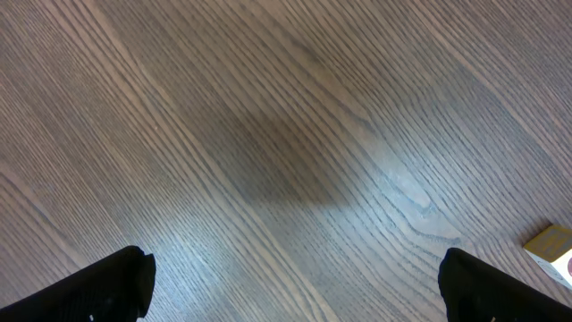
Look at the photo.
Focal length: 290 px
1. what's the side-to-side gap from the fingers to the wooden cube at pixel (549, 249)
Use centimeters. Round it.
19 cm right, approximately.
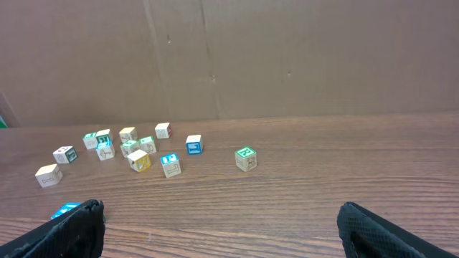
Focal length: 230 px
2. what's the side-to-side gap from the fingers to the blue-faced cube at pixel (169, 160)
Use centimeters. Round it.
11 cm left, approximately.
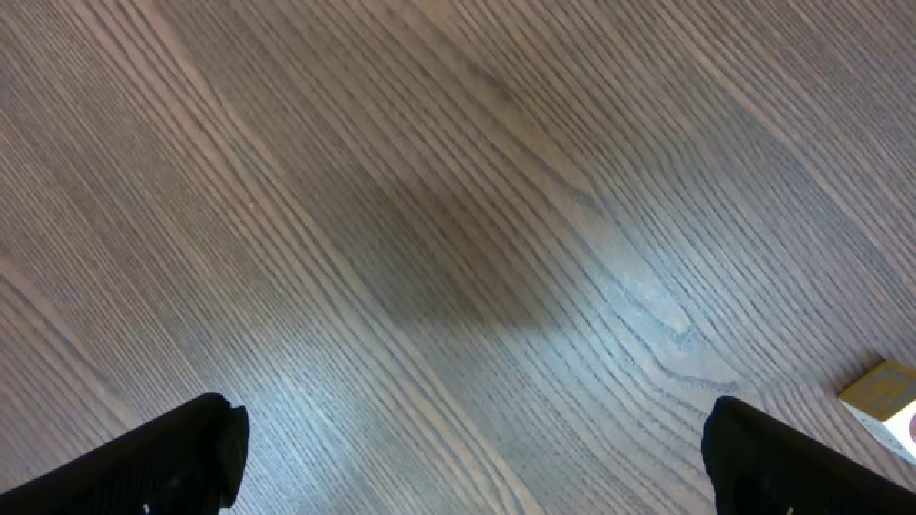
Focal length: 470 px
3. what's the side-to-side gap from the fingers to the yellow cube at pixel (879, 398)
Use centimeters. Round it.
19 cm right, approximately.
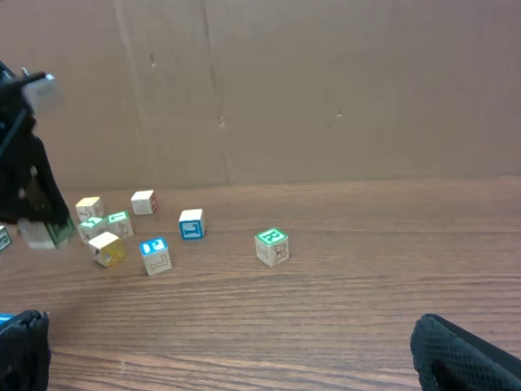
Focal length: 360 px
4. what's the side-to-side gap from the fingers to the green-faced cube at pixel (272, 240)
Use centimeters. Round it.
3 cm right, approximately.
